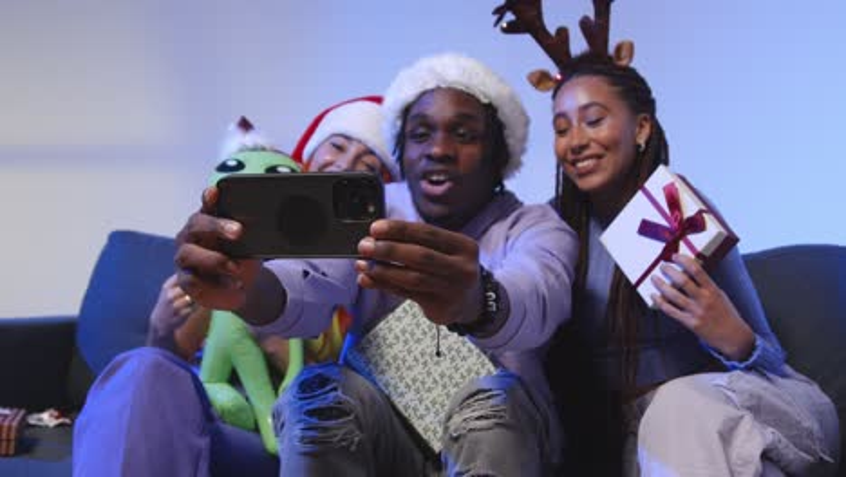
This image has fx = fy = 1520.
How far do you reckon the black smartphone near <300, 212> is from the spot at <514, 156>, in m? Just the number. 0.48
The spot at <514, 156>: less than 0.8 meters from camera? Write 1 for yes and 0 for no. 0
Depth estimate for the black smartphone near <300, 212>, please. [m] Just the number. 1.37
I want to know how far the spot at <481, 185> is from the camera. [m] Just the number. 1.74
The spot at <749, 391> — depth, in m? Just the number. 1.55
